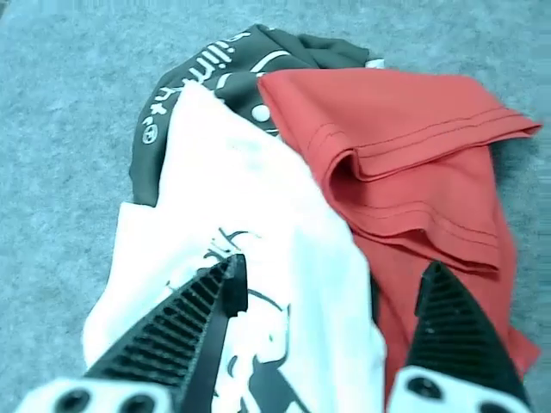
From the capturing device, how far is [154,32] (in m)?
0.34

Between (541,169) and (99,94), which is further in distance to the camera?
(99,94)

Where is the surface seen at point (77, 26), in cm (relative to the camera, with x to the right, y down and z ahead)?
(-17.1, -16.1, 36.2)

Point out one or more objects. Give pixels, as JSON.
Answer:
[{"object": "white shirt", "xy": [250, 199]}, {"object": "red shirt", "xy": [404, 130]}, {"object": "black shirt", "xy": [150, 162]}]

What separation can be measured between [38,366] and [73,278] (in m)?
0.07

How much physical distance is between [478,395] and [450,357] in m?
0.01

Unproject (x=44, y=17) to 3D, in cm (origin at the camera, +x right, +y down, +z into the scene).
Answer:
(-21.0, -17.5, 37.4)

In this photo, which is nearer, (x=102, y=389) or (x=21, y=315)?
(x=102, y=389)

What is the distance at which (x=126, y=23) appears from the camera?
0.35m

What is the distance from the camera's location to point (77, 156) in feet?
1.11

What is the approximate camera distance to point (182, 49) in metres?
0.33

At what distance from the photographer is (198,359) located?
8.8cm

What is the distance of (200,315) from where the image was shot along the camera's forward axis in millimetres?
102

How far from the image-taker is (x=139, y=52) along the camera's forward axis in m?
0.34

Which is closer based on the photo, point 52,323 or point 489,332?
point 489,332

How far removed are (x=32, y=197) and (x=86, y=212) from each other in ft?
0.19

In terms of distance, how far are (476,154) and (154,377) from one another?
23.3cm

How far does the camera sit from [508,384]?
0.08 meters
